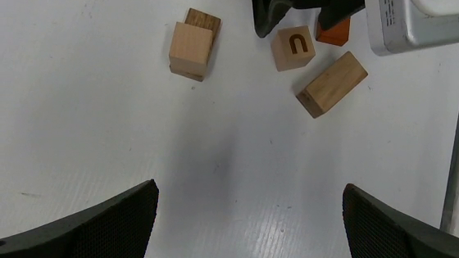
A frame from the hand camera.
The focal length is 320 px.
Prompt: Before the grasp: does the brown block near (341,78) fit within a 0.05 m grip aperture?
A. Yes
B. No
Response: A

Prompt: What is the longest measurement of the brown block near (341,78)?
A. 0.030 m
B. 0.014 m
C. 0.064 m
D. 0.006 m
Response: C

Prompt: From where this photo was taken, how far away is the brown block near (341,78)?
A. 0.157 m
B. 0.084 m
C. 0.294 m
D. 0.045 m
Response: C

